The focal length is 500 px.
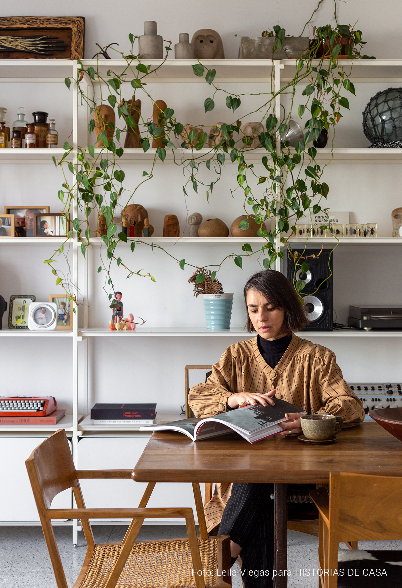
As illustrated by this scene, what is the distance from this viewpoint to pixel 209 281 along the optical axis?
281 centimetres

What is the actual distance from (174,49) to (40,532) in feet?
9.02

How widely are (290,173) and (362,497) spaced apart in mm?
2141

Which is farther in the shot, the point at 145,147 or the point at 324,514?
the point at 145,147

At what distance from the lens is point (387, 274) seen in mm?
2959

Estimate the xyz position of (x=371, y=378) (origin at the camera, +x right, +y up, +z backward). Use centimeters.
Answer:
(102, -50, -296)

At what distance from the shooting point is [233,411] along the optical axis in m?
1.54

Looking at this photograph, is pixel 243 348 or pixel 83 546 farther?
pixel 83 546

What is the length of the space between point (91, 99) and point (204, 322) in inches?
57.5

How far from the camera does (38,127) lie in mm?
2721

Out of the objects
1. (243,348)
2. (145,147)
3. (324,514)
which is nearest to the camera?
(324,514)

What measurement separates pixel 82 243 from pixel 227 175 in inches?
37.9

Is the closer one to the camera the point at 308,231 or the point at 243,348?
the point at 243,348

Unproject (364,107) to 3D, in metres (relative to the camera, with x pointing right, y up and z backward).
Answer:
(0.97, 1.10, -2.93)

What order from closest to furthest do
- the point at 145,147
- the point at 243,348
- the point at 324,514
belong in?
the point at 324,514 < the point at 243,348 < the point at 145,147

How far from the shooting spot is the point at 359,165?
2.94 metres

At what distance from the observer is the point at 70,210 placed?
292cm

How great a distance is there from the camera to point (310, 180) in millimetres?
2893

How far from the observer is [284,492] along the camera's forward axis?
4.48ft

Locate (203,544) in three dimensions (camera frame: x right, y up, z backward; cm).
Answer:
(1, -79, -157)

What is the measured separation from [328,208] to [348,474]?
2.05 m

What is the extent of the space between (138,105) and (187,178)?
1.60 feet

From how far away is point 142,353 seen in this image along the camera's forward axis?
2.97m
